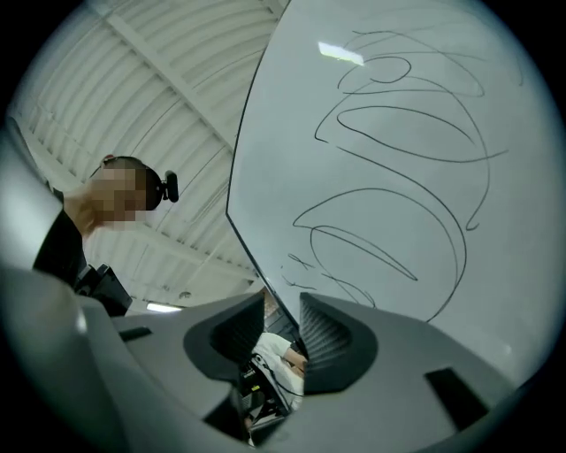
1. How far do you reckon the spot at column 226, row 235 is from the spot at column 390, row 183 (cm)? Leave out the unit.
206.8
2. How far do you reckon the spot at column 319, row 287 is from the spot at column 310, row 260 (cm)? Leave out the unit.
4.5
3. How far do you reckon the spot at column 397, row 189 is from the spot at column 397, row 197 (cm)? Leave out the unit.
0.8
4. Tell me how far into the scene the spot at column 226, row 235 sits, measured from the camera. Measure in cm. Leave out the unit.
193.9
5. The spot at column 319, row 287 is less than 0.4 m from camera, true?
yep
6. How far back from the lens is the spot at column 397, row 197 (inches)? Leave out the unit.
4.3
